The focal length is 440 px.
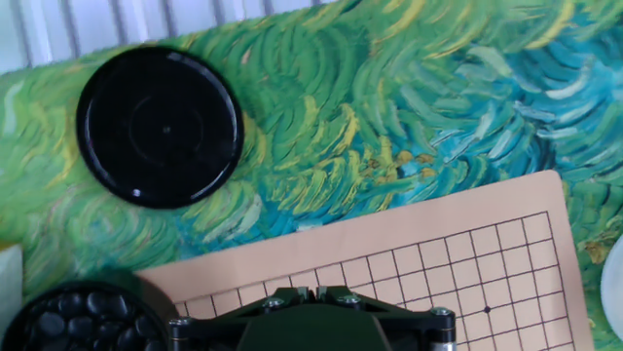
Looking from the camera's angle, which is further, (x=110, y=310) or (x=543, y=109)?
(x=543, y=109)

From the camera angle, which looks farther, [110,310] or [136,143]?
[136,143]

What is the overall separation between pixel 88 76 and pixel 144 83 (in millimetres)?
48

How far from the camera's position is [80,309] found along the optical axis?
0.339m

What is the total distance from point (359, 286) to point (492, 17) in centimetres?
25.1

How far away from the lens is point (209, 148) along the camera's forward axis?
36.2cm

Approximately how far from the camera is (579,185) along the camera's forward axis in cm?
37.8

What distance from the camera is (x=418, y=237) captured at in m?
0.377

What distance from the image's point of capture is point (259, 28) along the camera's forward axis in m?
0.360

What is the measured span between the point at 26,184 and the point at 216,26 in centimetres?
20.3

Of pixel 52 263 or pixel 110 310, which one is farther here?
pixel 52 263

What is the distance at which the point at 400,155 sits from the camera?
1.220 feet

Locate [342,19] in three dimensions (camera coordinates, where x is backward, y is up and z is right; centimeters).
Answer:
(-36.2, 13.4, 2.2)

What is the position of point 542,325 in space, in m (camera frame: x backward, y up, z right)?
(-0.385, -0.125, 0.199)

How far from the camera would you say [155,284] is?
373 millimetres

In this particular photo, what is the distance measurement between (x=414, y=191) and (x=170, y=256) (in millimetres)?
213

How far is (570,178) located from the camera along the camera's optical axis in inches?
14.85

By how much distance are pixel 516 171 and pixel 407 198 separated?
0.095 meters

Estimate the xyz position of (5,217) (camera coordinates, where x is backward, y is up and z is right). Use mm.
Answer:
(-365, -30, -258)

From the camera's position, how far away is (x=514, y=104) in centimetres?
37.1

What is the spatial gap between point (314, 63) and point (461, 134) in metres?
0.137
